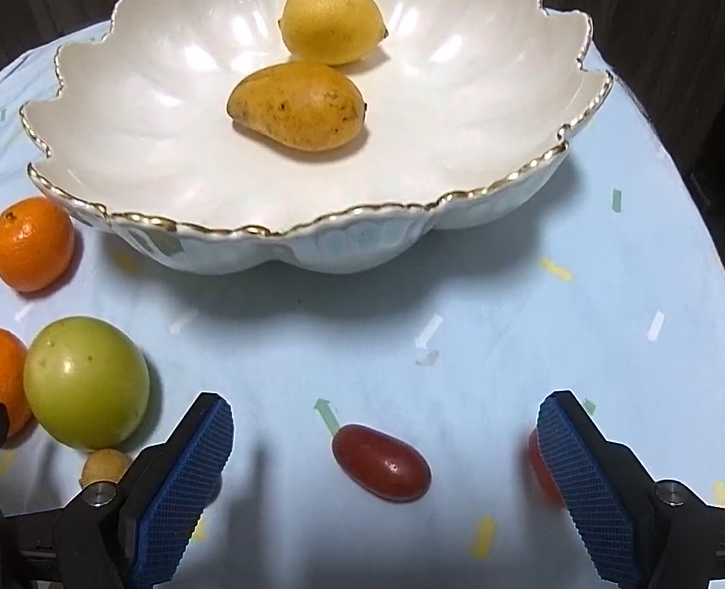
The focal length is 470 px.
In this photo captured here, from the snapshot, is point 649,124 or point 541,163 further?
point 649,124

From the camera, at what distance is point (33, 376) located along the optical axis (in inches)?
5.13

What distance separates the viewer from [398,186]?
0.212 metres

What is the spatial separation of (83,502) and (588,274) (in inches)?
7.64

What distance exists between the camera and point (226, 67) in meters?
0.277

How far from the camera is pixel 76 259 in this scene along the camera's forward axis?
20.4 cm

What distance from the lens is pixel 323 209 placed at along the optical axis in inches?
8.10

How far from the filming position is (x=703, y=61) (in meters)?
0.506

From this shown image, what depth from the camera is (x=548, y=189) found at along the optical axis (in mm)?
212

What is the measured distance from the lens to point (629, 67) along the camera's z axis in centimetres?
54.5

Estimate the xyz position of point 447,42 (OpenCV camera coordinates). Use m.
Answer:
(0.053, -0.161, 0.265)

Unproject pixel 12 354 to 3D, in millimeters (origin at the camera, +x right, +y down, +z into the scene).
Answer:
(-141, 26, 149)

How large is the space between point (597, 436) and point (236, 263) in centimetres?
11.9

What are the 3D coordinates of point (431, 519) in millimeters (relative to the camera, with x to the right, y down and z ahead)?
(22, 73, 139)

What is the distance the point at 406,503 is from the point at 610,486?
0.269 feet

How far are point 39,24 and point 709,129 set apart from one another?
1043 mm

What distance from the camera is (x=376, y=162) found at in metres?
0.222

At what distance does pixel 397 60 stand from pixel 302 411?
22.5cm

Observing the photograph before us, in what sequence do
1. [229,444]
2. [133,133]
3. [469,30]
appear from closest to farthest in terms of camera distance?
[229,444] → [133,133] → [469,30]

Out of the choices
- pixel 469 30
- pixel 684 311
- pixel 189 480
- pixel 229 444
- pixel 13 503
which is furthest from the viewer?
pixel 469 30

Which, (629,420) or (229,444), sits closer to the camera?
(229,444)

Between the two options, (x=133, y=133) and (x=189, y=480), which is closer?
(x=189, y=480)
